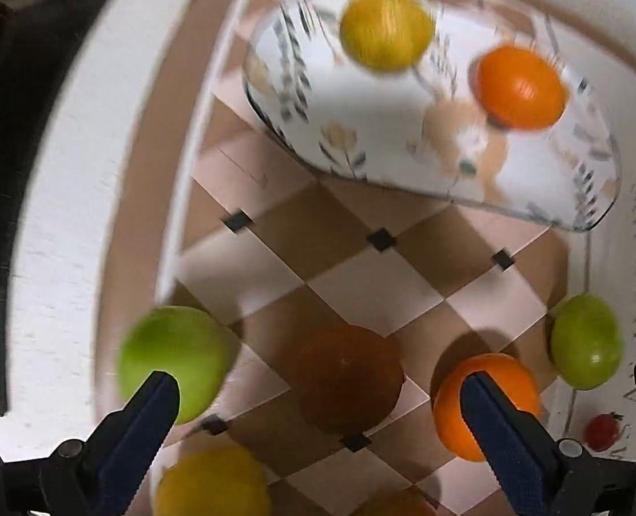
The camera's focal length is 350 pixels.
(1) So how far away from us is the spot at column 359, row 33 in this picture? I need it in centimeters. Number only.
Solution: 17.1
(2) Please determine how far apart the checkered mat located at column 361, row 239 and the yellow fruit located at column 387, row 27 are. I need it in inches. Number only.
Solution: 4.9
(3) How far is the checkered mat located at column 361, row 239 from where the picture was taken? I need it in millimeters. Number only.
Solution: 205
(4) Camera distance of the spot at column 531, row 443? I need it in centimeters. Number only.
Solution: 6.4
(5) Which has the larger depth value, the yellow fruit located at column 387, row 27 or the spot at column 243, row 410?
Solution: spot at column 243, row 410
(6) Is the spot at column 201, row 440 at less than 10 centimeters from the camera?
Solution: no
